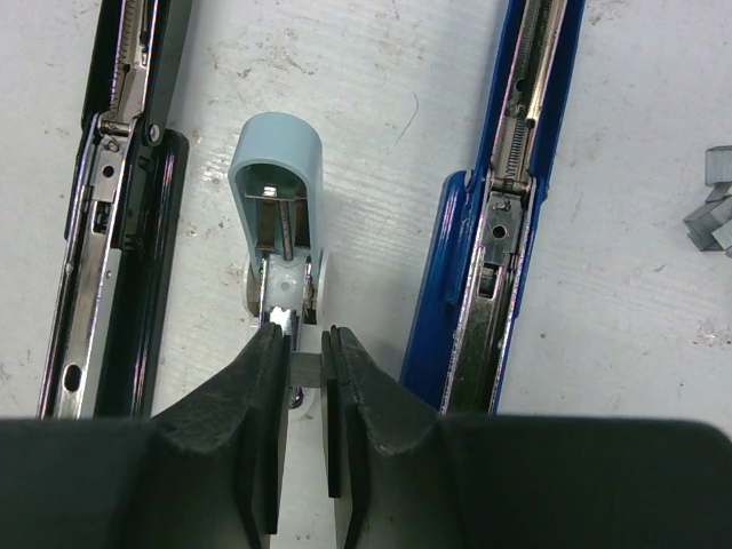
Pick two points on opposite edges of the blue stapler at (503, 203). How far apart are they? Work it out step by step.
Actual size ≈ 3.4 cm
Edge pixels: (443, 189), (538, 212)
Apparent size = √((538 - 443)² + (212 - 189)²) = 98 px
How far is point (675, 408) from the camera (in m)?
0.176
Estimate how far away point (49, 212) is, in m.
0.197
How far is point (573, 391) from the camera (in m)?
0.179
